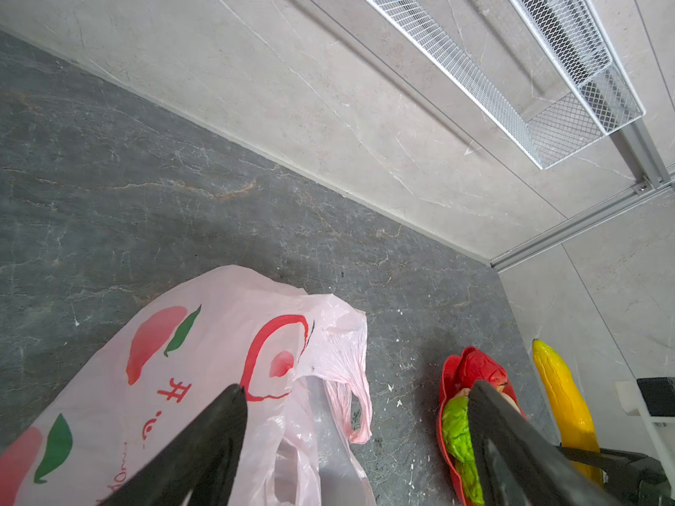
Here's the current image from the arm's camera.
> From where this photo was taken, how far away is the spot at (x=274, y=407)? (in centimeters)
16.6 centimeters
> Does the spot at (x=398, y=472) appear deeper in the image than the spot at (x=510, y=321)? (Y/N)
N
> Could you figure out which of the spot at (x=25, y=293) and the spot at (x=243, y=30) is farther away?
The spot at (x=243, y=30)
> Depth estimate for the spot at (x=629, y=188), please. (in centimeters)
63.6 centimeters
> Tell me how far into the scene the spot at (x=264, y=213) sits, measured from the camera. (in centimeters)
44.5 centimeters
